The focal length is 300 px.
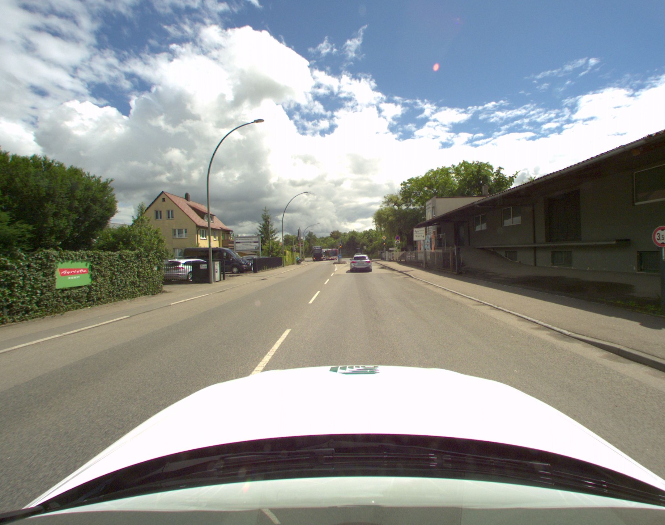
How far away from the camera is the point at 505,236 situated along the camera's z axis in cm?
2098

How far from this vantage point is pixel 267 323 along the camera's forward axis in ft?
22.8

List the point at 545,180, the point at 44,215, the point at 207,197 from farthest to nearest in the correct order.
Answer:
the point at 207,197 > the point at 545,180 > the point at 44,215

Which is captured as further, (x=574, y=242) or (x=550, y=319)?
(x=574, y=242)

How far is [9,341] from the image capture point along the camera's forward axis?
267 inches

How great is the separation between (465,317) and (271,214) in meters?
44.6

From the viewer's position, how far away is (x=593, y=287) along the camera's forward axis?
29.3ft

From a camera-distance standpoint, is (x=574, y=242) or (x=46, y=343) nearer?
(x=46, y=343)

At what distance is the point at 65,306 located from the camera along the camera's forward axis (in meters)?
9.64

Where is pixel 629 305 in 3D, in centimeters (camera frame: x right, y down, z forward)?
(680, 98, 649)

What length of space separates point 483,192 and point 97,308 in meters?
40.2

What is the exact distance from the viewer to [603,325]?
5.40 m

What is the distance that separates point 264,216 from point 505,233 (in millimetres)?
36521

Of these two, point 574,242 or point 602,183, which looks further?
point 574,242

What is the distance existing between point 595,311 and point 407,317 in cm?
414

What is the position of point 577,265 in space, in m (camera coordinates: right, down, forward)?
(12.20, 0.13, 14.23)

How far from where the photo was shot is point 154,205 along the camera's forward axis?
4438 centimetres

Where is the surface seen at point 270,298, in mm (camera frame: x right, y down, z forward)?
(-2208, 1288, 11039)

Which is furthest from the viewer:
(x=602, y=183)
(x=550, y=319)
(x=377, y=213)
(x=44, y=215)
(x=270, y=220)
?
(x=377, y=213)

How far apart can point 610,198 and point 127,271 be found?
2006cm

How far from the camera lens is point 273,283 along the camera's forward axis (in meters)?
18.5

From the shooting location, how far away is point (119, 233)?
1339 centimetres

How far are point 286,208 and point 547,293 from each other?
34.8m
